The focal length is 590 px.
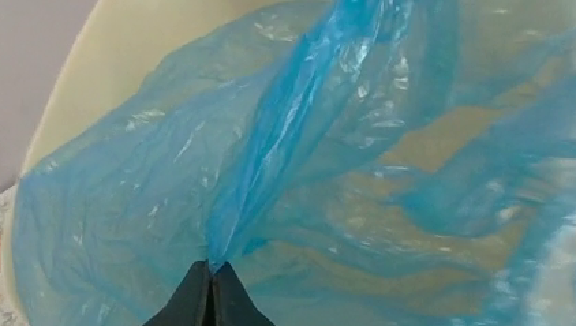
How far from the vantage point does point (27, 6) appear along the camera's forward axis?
1.443ft

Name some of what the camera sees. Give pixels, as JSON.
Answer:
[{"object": "bag", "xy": [325, 119]}]

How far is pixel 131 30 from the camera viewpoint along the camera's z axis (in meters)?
0.29

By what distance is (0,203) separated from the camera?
1.833 ft

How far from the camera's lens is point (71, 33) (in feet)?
1.59

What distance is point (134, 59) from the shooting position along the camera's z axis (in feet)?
0.95

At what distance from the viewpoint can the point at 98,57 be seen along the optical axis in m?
0.27

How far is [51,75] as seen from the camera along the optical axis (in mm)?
505

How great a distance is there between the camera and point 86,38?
0.885ft
